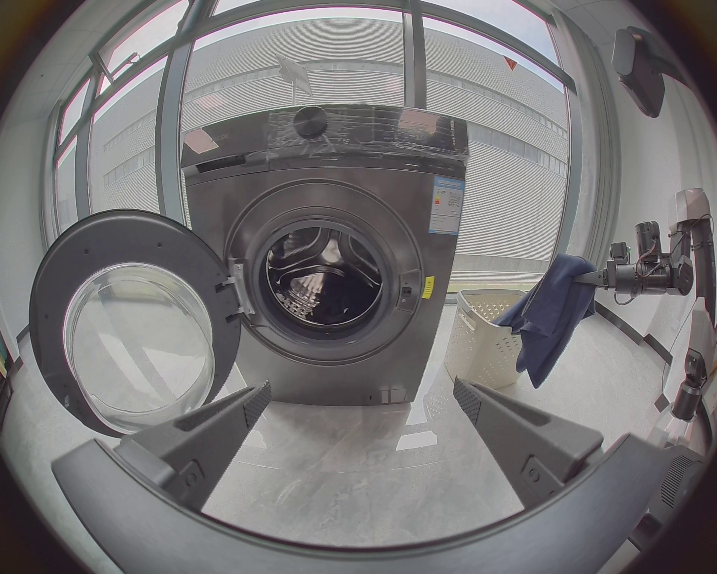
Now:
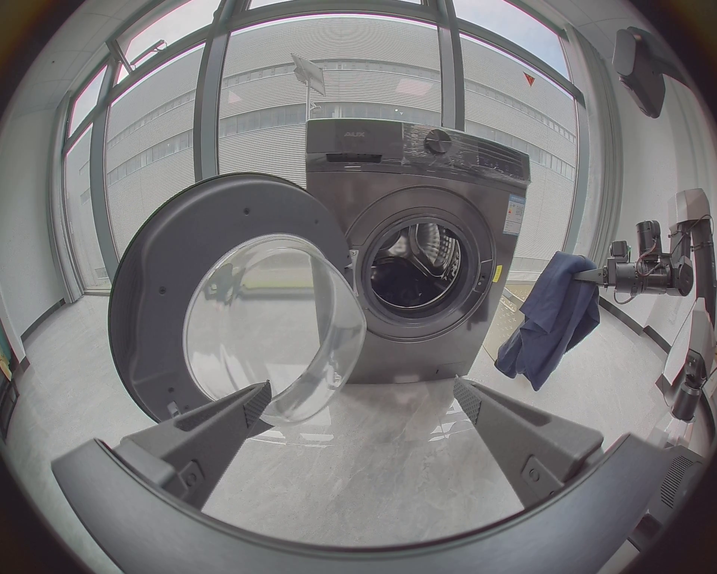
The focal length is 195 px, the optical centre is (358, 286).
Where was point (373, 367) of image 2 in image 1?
[295, 387]
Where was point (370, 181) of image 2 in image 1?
[239, 186]
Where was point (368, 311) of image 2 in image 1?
[268, 329]
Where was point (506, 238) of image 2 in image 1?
[437, 238]
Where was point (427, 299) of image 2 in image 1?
[350, 316]
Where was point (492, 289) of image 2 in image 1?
[423, 307]
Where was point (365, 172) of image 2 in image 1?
[233, 177]
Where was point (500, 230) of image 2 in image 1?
[425, 227]
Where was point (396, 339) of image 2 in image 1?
[309, 361]
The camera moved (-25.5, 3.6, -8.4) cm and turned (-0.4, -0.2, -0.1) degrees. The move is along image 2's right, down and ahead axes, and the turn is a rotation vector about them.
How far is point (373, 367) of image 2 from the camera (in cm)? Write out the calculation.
In image 1: (295, 387)
Lens distortion: too large to triangulate
Depth ≈ 65.1 cm
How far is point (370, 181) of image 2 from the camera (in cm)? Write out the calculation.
In image 1: (239, 186)
Lens distortion: too large to triangulate
Depth ≈ 39.8 cm
